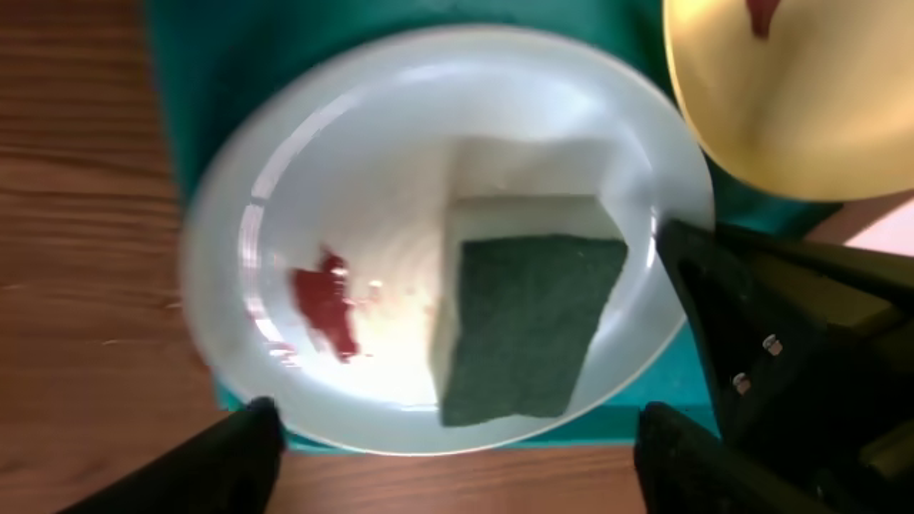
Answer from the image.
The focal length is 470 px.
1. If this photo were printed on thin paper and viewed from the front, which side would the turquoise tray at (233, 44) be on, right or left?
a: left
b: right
a
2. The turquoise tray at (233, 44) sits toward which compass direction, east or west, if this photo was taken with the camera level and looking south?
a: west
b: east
b
